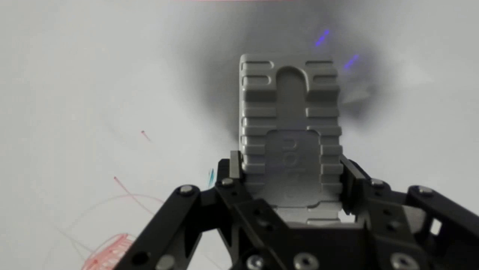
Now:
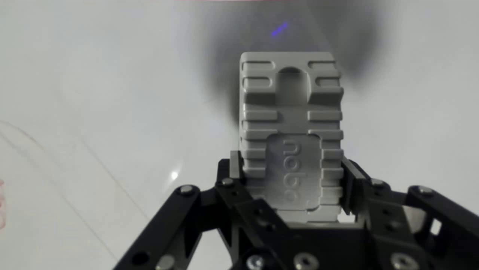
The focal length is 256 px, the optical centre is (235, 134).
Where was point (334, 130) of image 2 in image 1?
moved
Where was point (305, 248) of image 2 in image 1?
on the gripper
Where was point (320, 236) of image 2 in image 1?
on the gripper
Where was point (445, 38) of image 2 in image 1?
out of view
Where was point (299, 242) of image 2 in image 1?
on the gripper
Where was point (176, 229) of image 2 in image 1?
on the gripper
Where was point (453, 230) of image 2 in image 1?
on the gripper
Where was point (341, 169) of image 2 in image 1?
on the gripper
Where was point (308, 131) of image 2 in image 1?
moved
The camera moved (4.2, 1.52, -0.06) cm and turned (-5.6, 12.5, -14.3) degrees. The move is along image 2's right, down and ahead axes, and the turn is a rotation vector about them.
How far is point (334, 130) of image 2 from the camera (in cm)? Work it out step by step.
Match in image 1: it moved, so can't triangulate
Depth ≈ 14.0 cm
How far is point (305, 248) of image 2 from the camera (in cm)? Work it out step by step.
Match in image 1: it moves with the camera, so can't triangulate
Depth ≈ 7.7 cm
